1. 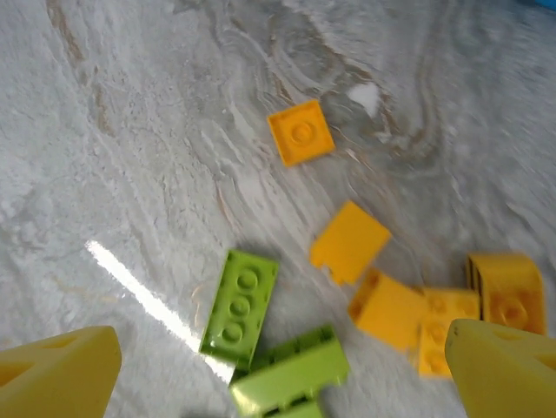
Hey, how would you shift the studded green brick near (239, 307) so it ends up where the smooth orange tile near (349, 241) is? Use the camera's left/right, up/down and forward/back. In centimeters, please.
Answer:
6.4 to the right; 3.9 up; 0.6 back
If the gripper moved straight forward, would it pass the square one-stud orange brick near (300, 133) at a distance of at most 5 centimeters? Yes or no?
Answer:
Yes.
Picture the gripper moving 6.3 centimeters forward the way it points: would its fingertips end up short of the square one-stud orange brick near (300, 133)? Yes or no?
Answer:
Yes.
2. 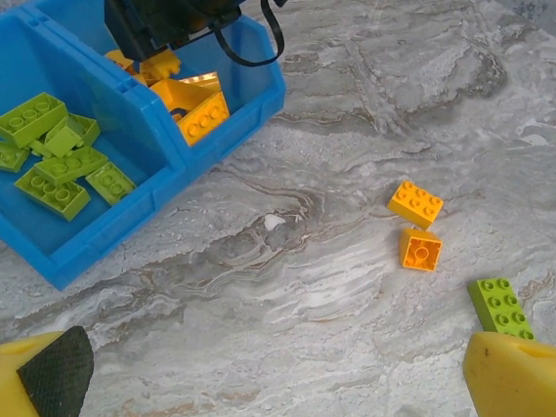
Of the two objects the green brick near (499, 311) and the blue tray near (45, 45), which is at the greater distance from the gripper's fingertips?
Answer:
blue tray
